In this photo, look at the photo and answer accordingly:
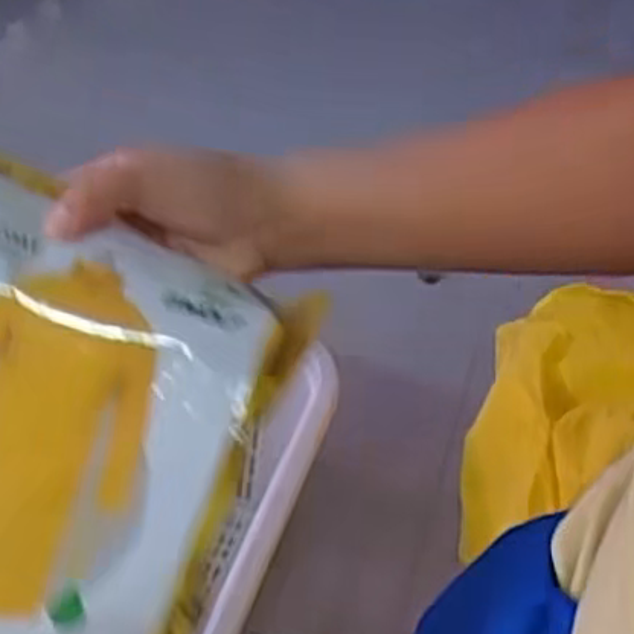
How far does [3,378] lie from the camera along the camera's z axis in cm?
42.7

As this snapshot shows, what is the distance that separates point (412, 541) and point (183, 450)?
1.23m

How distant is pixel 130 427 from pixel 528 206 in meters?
0.21

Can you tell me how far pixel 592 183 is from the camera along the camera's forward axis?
440mm

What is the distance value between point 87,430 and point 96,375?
2.6 centimetres

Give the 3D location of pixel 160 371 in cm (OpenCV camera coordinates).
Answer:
(-6.9, 2.3, 43.4)

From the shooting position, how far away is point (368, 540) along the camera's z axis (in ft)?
5.18

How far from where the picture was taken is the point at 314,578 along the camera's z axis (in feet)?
5.16

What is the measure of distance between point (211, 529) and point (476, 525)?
807mm

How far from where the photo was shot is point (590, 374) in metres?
1.26

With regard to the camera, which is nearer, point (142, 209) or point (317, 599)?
point (142, 209)

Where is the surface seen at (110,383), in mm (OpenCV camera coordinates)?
(-91, 28, 432)

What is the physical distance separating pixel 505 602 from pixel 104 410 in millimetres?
210

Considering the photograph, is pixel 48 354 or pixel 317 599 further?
pixel 317 599

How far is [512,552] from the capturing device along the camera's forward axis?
1.644ft

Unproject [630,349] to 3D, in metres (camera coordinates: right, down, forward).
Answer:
(0.406, 0.040, 1.252)

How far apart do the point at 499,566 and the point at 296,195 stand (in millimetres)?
218

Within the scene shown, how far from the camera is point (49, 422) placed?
435mm

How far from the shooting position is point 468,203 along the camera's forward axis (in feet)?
1.47

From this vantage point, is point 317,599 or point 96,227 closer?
point 96,227

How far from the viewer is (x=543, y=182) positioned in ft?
1.45
